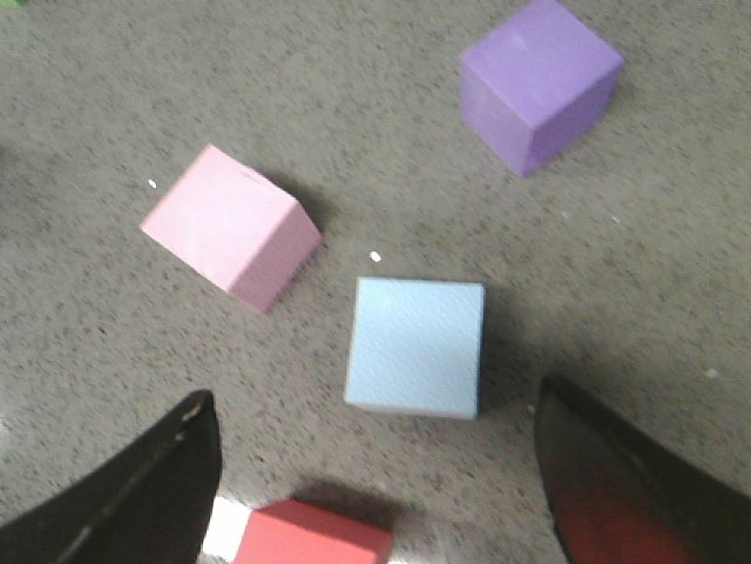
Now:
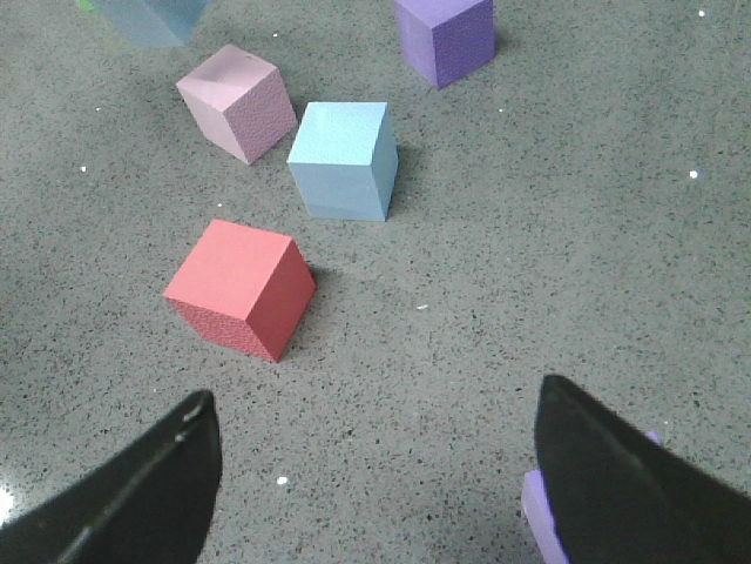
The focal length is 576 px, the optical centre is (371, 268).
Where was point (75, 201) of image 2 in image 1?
[20, 373]
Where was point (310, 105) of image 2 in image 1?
[363, 288]
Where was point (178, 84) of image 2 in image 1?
[145, 228]
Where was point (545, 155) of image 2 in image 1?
[692, 309]
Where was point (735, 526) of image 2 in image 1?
on the gripper
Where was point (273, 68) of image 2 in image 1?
[291, 201]
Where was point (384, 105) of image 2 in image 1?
[480, 293]
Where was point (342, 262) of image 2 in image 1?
[422, 495]
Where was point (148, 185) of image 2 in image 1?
[120, 345]
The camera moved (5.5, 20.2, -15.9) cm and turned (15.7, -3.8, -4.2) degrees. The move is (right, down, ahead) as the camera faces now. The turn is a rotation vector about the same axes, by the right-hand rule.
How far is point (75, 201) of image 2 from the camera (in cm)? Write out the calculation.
In image 1: (20, 373)
Lens distortion: small
Without the rotation = (20, 373) rotated by (-15.7, 3.8, 4.2) degrees = (31, 514)
Shift in y = 514 − 201 = 313 px
Pixels from centre = 514 − 268 = 246 px
Depth = (focal length × move down − pixels from centre × move ahead) / shift = (576 × 20.2 − 246 × (-15.9)) / 313 = (11635.2 − (-3911.4)) / 313 = 15546.6 / 313 = 49.7 cm
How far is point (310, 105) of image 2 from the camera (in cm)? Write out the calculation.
In image 1: (363, 288)
Lens distortion: small
Without the rotation = (363, 288) rotated by (-15.7, 3.8, 4.2) degrees = (394, 452)
Shift in y = 452 − 105 = 347 px
Pixels from centre = 452 − 268 = 184 px
Depth = (focal length × move down − pixels from centre × move ahead) / shift = (576 × 20.2 − 184 × (-15.9)) / 347 = (11635.2 − (-2925.6)) / 347 = 14560.8 / 347 = 42.0 cm
